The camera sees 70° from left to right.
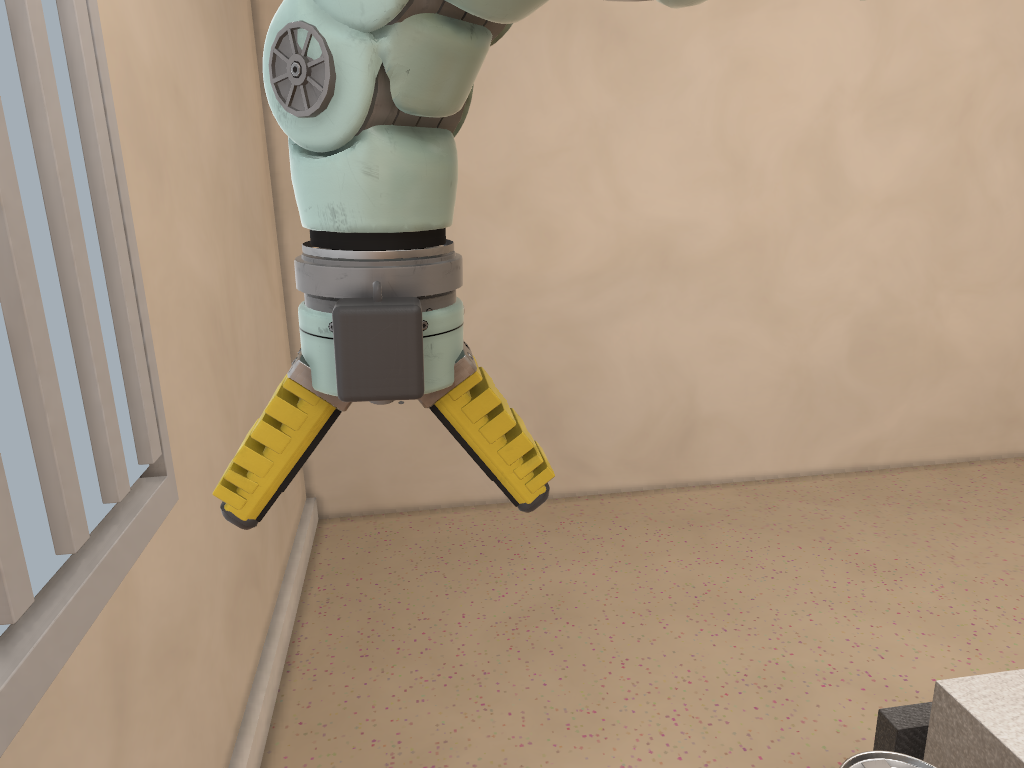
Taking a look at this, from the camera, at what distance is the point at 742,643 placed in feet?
6.384

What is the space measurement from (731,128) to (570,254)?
0.718 meters

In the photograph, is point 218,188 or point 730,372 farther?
point 730,372

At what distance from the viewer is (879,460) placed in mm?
3034

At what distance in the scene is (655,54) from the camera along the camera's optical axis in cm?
247.2

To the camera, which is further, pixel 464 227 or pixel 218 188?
pixel 464 227

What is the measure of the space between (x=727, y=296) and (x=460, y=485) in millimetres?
1237

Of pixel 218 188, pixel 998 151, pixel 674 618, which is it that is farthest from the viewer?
pixel 998 151

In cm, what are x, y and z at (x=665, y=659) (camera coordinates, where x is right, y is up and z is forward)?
(39.8, -71.4, 189.0)

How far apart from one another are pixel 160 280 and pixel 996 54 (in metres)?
2.930

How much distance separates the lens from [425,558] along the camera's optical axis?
2429 mm

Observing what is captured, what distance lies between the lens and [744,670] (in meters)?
1.840

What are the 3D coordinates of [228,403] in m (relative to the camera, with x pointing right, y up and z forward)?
(-0.643, -0.044, 1.654)

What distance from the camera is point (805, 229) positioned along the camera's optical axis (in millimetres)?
2717

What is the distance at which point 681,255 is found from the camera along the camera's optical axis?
8.769 feet

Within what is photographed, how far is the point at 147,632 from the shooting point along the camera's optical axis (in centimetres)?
108.7

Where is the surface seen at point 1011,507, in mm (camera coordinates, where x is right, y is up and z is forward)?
(1833, -453, 2675)

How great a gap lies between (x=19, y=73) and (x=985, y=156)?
309.4 centimetres

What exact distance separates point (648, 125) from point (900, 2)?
0.986m

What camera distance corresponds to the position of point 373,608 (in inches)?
84.75

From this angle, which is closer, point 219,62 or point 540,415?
point 219,62

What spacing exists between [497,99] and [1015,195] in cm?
203.5

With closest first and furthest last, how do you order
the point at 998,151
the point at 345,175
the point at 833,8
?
1. the point at 345,175
2. the point at 833,8
3. the point at 998,151
